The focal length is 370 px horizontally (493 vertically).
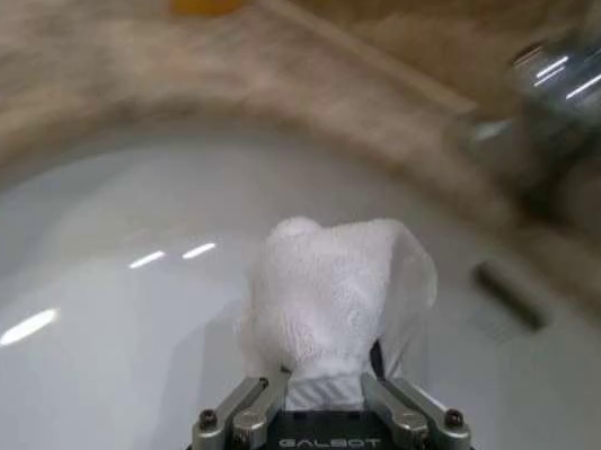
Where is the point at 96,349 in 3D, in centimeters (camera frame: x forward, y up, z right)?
(23.2, -6.0, -13.2)

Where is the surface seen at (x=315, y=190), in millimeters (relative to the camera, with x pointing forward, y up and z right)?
(316, 22, 13)

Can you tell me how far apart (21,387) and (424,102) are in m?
0.348

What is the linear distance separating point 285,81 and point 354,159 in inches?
3.24

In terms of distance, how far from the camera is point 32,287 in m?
0.228

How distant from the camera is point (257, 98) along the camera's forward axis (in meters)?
0.292

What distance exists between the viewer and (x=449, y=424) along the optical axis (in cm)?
11.5

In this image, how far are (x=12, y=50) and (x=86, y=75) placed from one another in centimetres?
5.9

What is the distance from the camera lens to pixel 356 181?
0.297 meters

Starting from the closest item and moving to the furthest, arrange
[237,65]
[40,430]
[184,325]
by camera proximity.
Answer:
[40,430] < [184,325] < [237,65]

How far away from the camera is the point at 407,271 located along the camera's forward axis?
0.195 m

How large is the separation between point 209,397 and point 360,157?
0.173 meters

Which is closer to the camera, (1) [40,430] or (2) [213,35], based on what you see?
(1) [40,430]

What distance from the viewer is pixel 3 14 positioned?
0.312 m

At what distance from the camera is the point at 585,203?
22.4 centimetres

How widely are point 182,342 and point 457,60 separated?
0.311 metres

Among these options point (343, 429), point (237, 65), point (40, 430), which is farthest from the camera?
point (237, 65)

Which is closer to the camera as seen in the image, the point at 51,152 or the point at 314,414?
the point at 314,414

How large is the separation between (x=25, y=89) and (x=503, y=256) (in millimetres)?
328

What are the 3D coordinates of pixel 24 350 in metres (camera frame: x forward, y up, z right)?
(0.210, -0.055, -0.163)

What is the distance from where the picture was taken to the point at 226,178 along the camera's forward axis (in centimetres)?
31.5

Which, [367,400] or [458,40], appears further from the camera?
[458,40]

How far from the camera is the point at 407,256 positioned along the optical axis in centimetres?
19.5
